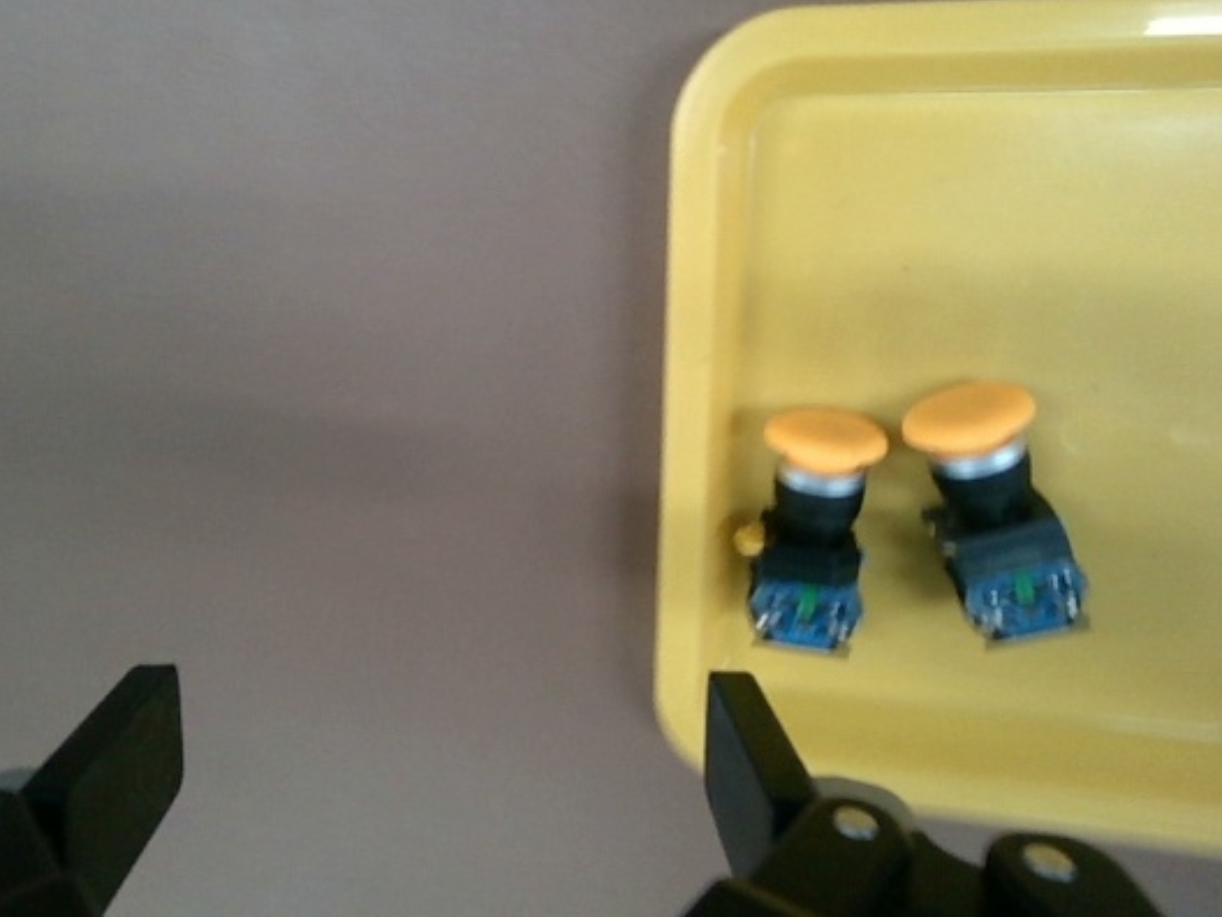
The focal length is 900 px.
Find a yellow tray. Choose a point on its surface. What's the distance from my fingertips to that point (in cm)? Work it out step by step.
Where the fingertips would meet: pixel (451, 691), depth ≈ 16.4 cm
Yellow tray: pixel (933, 193), depth ≈ 28.7 cm
Ahead = object depth - fingertip depth = 28.7 - 16.4 = 12.3 cm
Right of the fingertips ≈ 14.7 cm
Down from the fingertips ≈ -11.5 cm
Straight-line distance = √(ahead² + right² + down²) = √(12.3² + 14.7² + (-11.5)²) = 22.4 cm
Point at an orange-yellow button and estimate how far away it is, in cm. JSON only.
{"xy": [963, 420], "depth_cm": 28.2}
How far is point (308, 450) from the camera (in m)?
0.360
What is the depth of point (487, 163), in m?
0.316
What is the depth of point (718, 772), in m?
0.138
